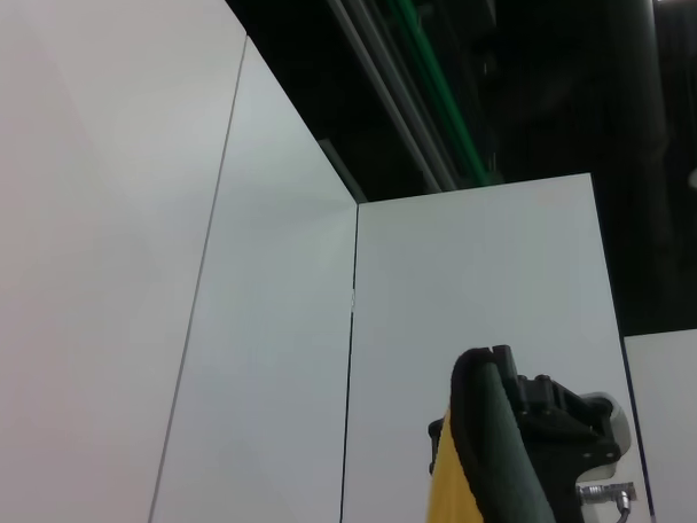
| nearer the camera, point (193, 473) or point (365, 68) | point (193, 473) |
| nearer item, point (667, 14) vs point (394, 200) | point (394, 200) |
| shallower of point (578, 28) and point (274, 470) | point (274, 470) |
